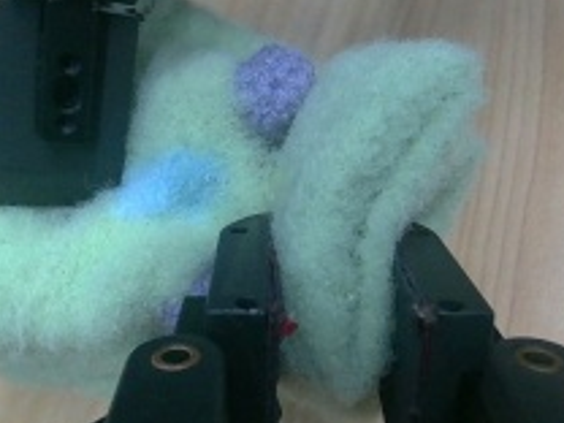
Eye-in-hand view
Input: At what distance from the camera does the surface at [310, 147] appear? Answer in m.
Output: 0.097
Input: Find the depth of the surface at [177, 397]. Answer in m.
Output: 0.062
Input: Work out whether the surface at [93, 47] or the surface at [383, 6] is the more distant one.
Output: surface at [383, 6]
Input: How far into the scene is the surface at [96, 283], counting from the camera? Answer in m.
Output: 0.087
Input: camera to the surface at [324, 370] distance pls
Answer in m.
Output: 0.091
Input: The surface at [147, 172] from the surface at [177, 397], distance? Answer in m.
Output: 0.048
